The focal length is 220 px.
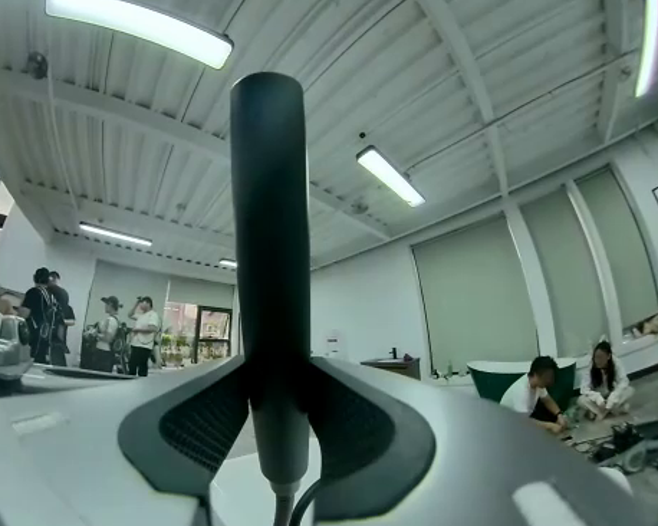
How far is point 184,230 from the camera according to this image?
11.080 feet

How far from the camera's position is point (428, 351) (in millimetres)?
3692

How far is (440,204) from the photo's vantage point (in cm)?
367.3

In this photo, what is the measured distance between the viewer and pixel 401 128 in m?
2.13

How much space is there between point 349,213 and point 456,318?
2531mm

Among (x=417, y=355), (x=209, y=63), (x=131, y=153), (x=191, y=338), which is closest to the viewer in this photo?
(x=209, y=63)

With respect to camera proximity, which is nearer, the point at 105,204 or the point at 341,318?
the point at 105,204

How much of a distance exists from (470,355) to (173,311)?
644.0 cm

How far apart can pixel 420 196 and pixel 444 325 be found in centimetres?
229.5

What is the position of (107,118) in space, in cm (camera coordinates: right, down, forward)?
(-186.0, -127.7, 104.5)

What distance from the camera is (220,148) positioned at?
1826 mm

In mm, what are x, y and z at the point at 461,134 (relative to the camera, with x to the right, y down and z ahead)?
(1627, -1471, 2228)

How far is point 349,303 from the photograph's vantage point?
4896 mm

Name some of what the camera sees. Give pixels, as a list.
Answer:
- hose (295, 523)

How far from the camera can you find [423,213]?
388.4 centimetres

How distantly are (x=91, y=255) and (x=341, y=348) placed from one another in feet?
20.84

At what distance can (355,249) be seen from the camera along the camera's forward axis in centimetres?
480.3

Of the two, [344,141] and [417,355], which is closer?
[344,141]
